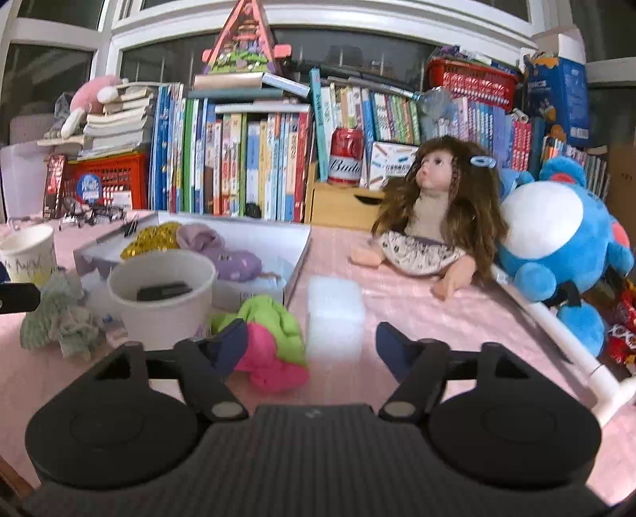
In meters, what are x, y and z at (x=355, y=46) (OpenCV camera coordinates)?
(0.115, -0.580, 0.684)

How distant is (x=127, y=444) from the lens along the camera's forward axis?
39 millimetres

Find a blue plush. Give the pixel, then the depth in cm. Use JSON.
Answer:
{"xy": [557, 247], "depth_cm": 26.0}

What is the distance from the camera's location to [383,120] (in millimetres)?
585

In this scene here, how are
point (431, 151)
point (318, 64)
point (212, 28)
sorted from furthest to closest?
point (212, 28) > point (318, 64) > point (431, 151)

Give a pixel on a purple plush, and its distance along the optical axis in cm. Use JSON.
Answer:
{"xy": [239, 265], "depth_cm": 33.6}

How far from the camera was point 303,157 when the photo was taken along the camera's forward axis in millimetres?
567

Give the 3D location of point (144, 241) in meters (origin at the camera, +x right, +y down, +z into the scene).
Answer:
(-0.236, -0.017, 0.364)

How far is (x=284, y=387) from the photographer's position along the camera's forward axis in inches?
7.65

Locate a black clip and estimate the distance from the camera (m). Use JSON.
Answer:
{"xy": [163, 290], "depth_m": 0.195}

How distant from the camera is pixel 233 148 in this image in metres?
0.60

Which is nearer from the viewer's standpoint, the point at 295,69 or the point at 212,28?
the point at 295,69

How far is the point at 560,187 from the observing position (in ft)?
0.95

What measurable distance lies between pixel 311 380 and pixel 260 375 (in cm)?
5.3

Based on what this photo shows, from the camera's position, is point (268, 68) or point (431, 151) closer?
point (431, 151)

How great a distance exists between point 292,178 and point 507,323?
48.7 centimetres

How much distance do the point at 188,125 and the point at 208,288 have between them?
0.54m

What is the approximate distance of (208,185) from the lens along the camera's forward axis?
62.5 centimetres

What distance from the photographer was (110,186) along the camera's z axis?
58.1 cm

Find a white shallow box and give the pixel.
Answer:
(302, 249)

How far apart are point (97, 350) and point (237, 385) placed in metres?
0.13

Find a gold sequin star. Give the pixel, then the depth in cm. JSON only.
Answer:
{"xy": [153, 239], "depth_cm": 37.3}

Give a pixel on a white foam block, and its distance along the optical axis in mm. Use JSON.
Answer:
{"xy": [336, 318], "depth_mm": 225}
